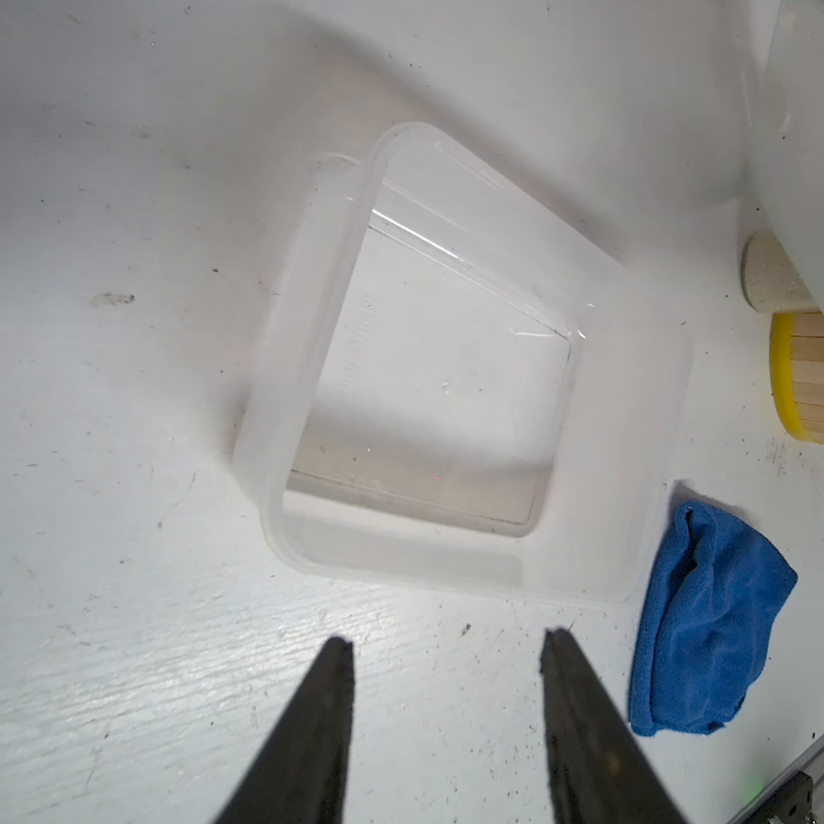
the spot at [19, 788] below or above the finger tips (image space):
Below
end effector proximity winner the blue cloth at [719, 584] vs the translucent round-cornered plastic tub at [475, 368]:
The translucent round-cornered plastic tub
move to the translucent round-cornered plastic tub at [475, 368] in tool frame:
Right 0.018 m, down 0.040 m and forward 0.178 m
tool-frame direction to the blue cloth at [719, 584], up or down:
Down
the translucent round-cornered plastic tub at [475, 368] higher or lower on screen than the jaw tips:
Higher
